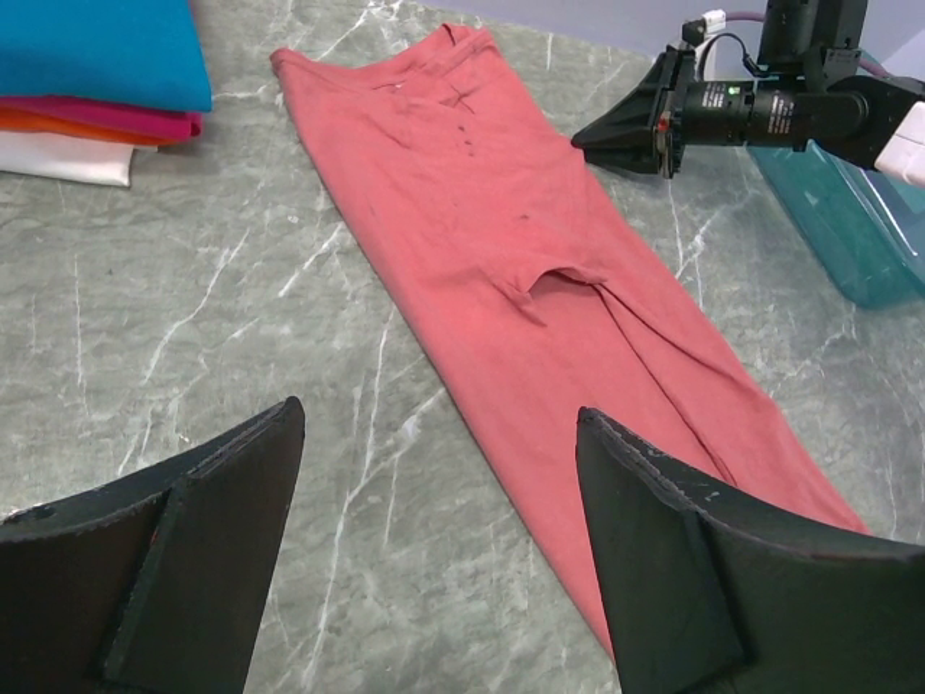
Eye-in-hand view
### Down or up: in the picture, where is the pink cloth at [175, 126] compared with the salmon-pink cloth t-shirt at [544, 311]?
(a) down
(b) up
(b) up

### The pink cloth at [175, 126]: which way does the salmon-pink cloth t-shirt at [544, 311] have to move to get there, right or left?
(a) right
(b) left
(b) left

